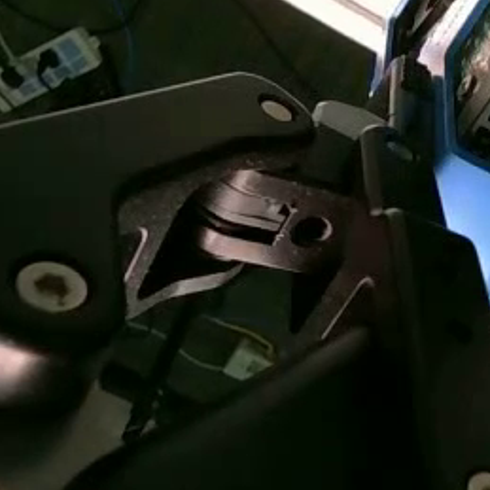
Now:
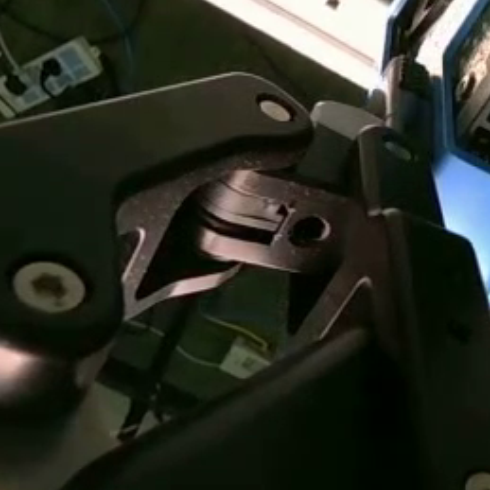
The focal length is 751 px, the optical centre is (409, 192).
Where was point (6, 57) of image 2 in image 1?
[2, 48]
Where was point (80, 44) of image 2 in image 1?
[79, 34]
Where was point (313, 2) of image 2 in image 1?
out of view
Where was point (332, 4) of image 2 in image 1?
out of view
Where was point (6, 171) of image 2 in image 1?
on the gripper
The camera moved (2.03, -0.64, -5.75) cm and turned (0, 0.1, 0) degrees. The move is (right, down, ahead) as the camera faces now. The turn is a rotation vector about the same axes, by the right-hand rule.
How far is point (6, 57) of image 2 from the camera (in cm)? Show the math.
Match in image 1: (2, 48)
Lens distortion: too large to triangulate
Depth by eye ≈ 137.4 cm
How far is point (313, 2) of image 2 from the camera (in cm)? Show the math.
Match in image 1: out of view, so can't triangulate
Depth by eye ≈ 47.2 cm
